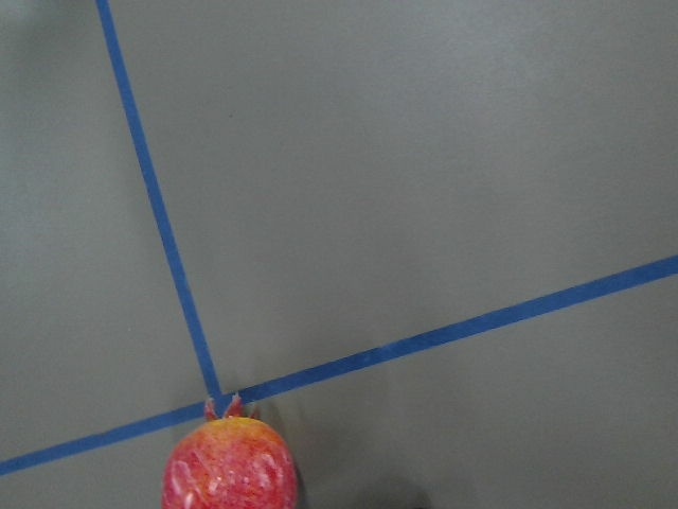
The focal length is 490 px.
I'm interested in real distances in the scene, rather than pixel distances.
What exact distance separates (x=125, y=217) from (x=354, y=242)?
0.165 metres

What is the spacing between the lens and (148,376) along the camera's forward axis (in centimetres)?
32.9

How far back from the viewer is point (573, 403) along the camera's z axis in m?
0.267

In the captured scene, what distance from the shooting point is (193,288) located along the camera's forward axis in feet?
1.070

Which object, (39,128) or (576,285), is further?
(39,128)

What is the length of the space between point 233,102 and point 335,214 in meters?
0.105

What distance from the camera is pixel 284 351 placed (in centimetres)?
30.8

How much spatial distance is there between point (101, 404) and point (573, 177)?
1.103 feet

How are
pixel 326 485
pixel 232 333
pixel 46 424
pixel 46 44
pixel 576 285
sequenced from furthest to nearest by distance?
1. pixel 46 44
2. pixel 46 424
3. pixel 232 333
4. pixel 326 485
5. pixel 576 285

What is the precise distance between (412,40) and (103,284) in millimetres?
264

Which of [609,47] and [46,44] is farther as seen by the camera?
[46,44]

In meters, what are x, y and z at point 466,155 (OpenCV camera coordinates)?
(0.075, -0.058, 0.289)

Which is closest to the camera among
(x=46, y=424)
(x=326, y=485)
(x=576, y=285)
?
(x=576, y=285)

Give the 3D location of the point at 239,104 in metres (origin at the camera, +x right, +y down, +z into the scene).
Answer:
(-0.066, -0.099, 0.327)

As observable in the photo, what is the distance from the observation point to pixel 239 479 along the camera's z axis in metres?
0.242

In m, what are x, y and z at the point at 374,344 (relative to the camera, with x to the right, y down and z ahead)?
(0.021, 0.055, 0.295)

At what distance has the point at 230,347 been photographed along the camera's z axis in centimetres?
31.7

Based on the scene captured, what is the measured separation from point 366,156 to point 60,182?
22.7cm

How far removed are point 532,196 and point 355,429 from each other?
172mm

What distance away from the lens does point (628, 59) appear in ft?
0.890

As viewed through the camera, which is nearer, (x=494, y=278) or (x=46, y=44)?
(x=494, y=278)

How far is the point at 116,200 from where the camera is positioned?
34.5 cm

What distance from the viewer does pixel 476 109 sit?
29.0cm
